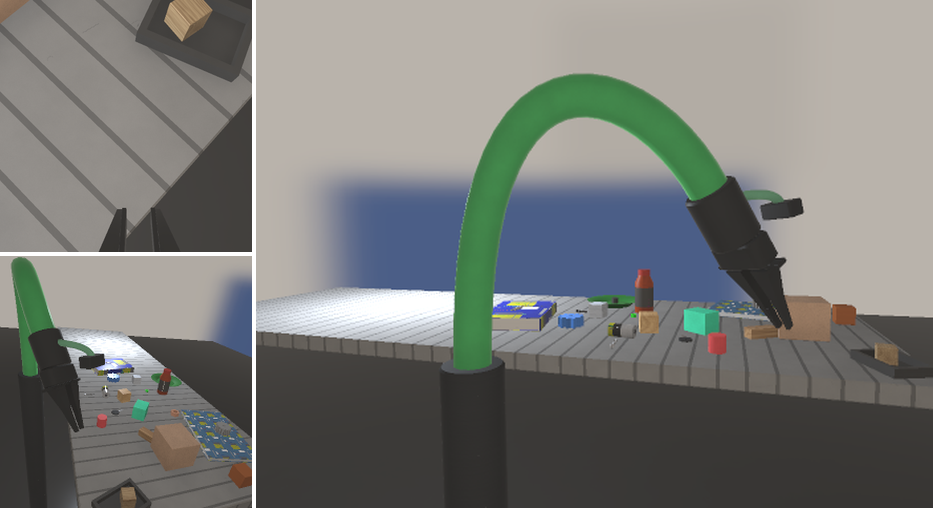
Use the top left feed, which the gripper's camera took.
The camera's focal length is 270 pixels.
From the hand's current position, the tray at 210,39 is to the right.
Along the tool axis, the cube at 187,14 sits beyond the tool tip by 11.8 centimeters.
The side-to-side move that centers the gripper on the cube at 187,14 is 4.0 centimeters right.
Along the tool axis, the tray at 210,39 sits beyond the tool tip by 13.8 centimeters.
